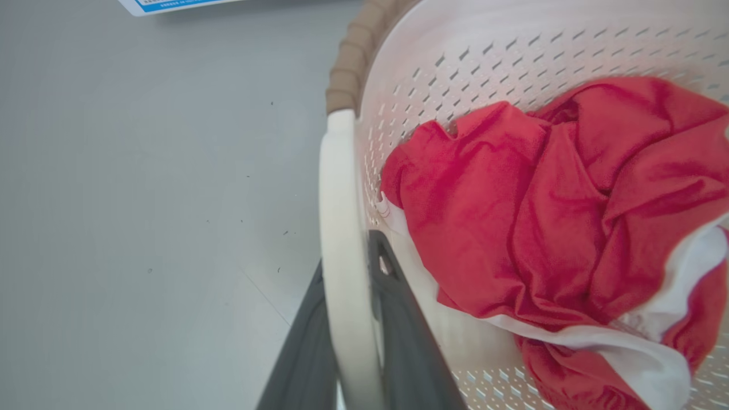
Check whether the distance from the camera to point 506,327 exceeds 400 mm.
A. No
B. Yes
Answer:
A
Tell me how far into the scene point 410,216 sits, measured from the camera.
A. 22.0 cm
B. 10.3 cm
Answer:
A
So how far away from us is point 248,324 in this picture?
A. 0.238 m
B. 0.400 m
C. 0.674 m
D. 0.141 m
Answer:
A
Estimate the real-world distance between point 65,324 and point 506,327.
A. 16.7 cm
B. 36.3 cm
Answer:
B
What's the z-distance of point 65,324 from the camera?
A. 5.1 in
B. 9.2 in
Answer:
B
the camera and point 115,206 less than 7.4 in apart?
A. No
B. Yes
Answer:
A
